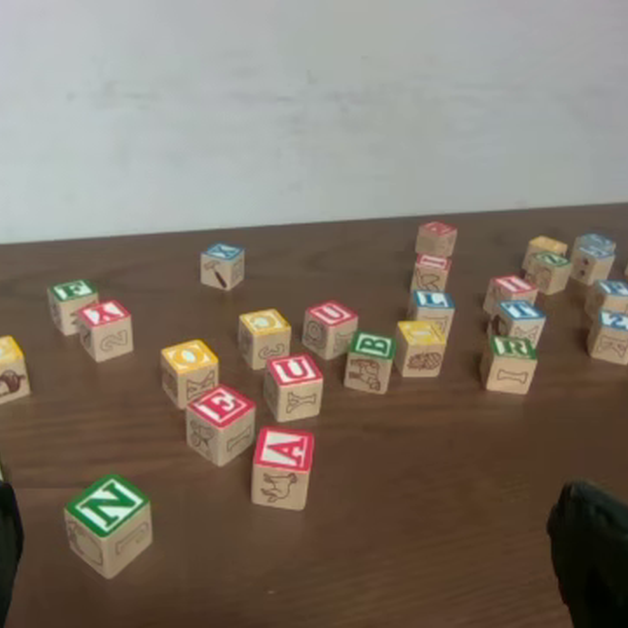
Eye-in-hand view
Which horizontal direction in the camera image points from the block located at 109,515 toward the red-faced cube located at 295,377: right or left? Format: JSON -> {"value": "right"}
In a NumPy image array indexed as img[row, col] with row 0 at the top, is the row index of the red-faced cube located at 295,377 larger than that of the block located at 109,515? Format: JSON -> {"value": "no"}
Suppose the block located at 109,515 is pushed on its right side, camera view. Does it slide toward the red-faced cube located at 295,377? Format: JSON -> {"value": "no"}
If this image were a map with north pointing down, which of the block located at 109,515 or the red-faced cube located at 295,377 would lie further north? Format: JSON -> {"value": "the block"}
